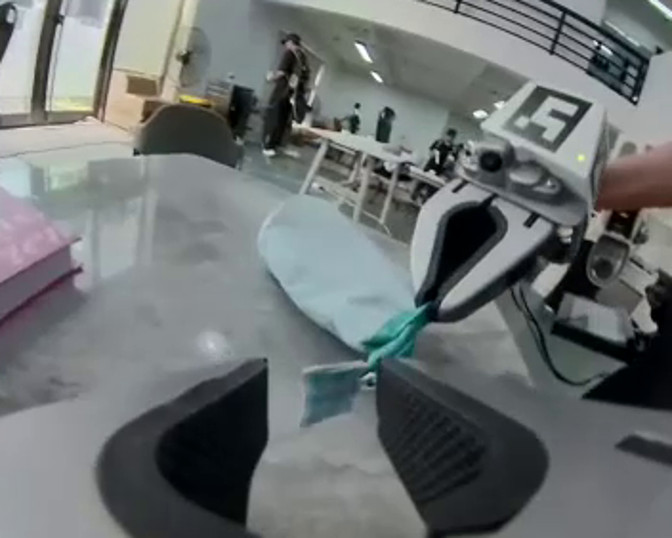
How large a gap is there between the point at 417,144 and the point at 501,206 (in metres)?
5.654

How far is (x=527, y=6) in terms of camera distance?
8.302 feet

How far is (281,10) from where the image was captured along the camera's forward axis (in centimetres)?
357.2

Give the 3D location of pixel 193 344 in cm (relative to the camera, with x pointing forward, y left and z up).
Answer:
(18.9, 9.8, -5.5)

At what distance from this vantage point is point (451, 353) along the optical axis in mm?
281

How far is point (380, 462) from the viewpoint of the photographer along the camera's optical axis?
16.8 centimetres

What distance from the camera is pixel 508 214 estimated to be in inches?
7.33

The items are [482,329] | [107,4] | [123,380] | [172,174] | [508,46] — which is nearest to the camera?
[123,380]

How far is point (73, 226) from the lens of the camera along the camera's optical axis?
22.0 centimetres

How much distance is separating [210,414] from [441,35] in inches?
178.34

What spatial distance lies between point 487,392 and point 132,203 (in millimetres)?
433

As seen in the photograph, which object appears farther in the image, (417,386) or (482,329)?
(482,329)

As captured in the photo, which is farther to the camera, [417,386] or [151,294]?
[151,294]

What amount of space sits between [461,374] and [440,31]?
4.428 m

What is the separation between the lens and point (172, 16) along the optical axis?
2471 millimetres

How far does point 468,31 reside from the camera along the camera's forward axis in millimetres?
2873

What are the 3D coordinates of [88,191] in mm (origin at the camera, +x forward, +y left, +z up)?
(273, 302, 84)
